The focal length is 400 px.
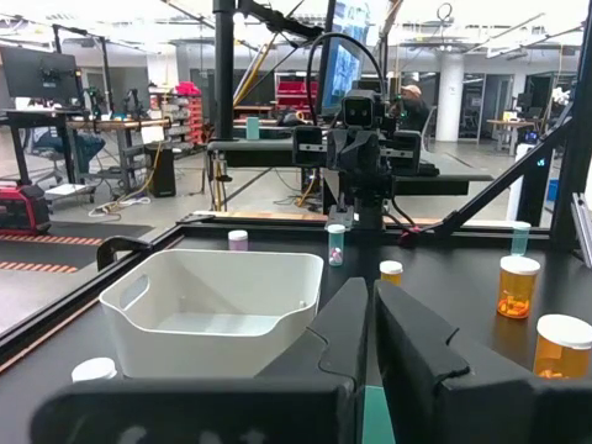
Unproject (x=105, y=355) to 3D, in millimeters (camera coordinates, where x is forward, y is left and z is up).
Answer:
(373, 170, -120)

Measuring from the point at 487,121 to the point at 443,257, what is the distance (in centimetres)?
352.3

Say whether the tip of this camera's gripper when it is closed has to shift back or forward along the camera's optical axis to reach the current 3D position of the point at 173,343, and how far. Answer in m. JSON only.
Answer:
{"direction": "forward", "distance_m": 0.227}

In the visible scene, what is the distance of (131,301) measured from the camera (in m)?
0.41

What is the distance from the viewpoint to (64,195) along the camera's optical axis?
3.31 m

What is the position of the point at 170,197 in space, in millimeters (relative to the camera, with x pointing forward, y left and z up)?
(3308, 991, 193)

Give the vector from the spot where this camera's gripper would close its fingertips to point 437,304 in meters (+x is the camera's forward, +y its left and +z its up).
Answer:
(0.342, -0.144, -0.075)

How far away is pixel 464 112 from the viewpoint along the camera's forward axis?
3.64 meters

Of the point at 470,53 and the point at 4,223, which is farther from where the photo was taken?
the point at 470,53

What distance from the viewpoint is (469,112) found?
3.63 metres

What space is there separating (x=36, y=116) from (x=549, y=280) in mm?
3868

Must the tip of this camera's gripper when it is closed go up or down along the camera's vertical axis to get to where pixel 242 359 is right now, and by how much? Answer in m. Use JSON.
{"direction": "down", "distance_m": 0.093}

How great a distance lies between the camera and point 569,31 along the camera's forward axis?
10.759 ft

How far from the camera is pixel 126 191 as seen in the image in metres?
3.46

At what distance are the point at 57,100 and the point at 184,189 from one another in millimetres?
1293

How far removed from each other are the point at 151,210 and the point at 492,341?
2.94 metres

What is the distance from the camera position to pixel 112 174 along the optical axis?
370.9 cm

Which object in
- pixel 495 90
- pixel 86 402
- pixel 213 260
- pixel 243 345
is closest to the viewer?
pixel 86 402

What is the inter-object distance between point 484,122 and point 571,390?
4.07 m

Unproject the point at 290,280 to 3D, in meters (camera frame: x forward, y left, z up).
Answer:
(0.446, 0.005, -0.065)

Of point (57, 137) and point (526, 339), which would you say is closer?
point (526, 339)

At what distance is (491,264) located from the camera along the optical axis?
0.54m

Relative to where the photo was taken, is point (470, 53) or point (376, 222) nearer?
point (376, 222)

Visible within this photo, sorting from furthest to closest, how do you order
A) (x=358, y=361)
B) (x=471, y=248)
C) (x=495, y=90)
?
(x=495, y=90), (x=471, y=248), (x=358, y=361)

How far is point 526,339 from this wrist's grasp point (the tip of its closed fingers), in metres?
0.36

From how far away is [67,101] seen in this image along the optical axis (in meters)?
3.62

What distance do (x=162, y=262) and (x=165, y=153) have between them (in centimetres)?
333.6
